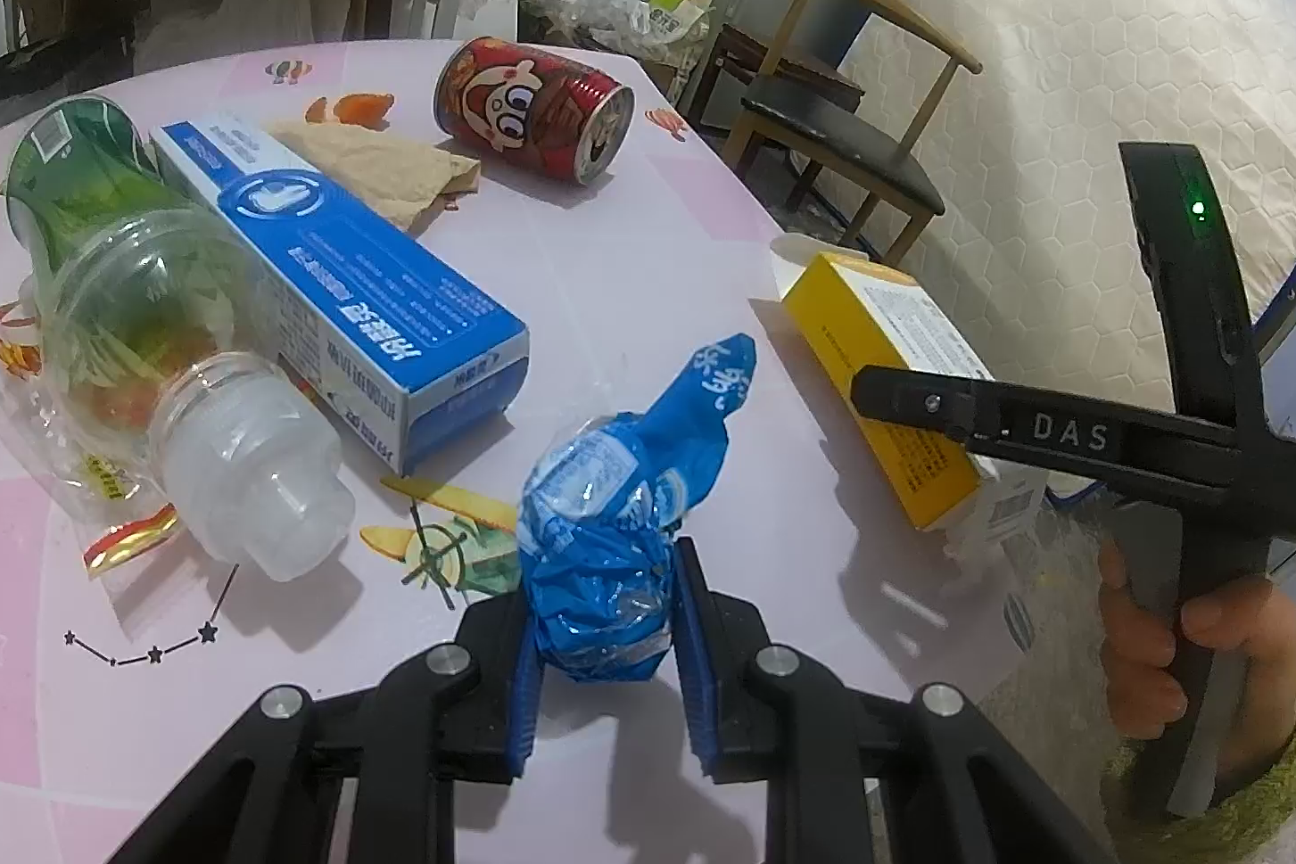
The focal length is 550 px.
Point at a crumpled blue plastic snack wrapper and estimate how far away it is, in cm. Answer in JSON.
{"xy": [630, 530], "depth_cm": 10.7}
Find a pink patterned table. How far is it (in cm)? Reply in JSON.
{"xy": [602, 254], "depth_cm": 24.3}
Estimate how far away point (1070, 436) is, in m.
0.100
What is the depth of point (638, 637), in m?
0.099
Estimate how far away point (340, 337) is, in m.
0.122
